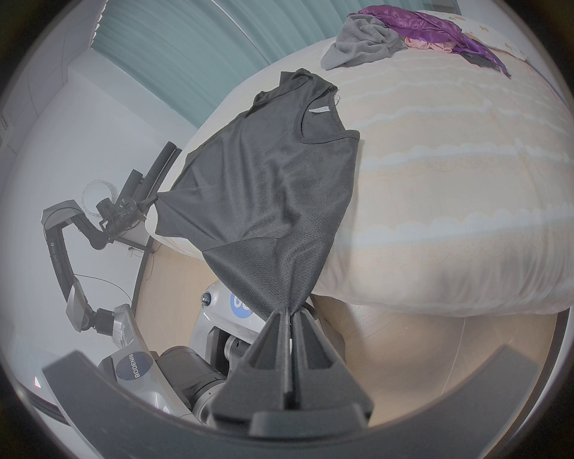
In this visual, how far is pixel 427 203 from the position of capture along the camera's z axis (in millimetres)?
96

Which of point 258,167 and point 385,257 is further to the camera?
point 258,167

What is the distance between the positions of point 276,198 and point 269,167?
5.9 centimetres

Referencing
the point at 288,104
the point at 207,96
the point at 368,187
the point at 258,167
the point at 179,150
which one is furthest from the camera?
the point at 179,150

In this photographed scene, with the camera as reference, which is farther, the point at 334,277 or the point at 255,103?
the point at 255,103

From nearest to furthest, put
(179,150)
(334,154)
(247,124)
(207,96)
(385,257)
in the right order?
(385,257) → (334,154) → (247,124) → (207,96) → (179,150)

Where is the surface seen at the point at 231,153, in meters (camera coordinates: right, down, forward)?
(-0.111, -0.152, 0.283)

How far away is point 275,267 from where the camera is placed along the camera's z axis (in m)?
0.124

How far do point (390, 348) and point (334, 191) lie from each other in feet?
1.672

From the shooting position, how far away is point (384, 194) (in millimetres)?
120

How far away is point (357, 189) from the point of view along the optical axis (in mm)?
136

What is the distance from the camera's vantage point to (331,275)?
13.6 centimetres

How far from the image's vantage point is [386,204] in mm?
116

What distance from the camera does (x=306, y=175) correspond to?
161 millimetres

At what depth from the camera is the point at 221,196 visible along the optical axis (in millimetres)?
235

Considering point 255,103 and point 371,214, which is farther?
point 255,103

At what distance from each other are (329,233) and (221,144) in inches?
14.76

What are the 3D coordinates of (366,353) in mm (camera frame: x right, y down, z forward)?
(243, 381, 363)

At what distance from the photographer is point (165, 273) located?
1394mm

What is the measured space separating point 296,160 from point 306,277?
0.137m

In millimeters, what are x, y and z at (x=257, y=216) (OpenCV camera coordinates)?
(-34, -15, 174)

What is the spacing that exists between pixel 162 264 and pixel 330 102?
2.124 m

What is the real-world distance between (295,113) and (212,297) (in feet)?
1.663
